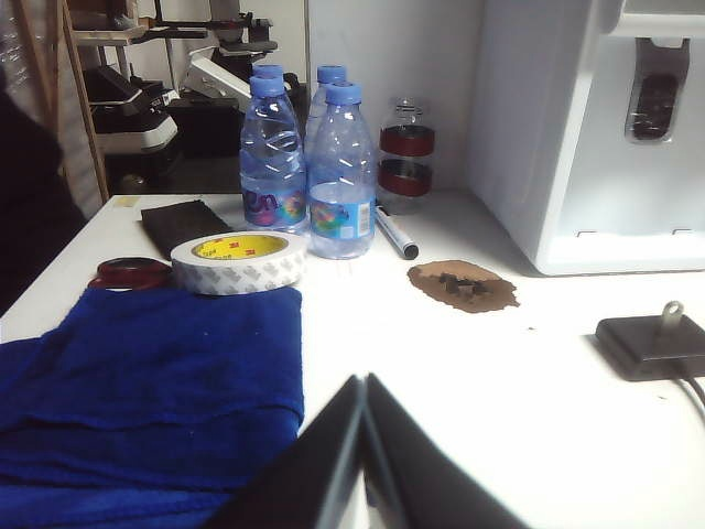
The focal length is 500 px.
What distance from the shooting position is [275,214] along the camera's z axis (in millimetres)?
495

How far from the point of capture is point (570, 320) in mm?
410

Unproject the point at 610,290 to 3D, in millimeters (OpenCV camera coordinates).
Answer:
(224, 22, 454)

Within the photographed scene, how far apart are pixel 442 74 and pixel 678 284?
345 millimetres

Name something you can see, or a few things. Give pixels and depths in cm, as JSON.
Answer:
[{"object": "blue cloth", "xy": [142, 385], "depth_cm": 30.7}]

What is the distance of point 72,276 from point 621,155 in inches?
19.87

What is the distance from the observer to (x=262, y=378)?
314mm

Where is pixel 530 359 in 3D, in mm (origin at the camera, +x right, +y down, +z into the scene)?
(122, 68, 365)

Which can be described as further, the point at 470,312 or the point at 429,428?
the point at 470,312

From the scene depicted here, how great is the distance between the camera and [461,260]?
1.630 feet

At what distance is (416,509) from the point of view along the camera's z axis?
0.195ft

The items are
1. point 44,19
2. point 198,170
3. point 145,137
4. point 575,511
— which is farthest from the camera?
point 198,170

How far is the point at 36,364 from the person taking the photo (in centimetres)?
32.9

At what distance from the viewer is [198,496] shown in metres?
0.254

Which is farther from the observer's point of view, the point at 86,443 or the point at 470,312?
the point at 470,312

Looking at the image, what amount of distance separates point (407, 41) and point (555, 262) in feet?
1.020

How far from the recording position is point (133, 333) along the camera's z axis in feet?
1.149

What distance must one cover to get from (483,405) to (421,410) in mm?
41
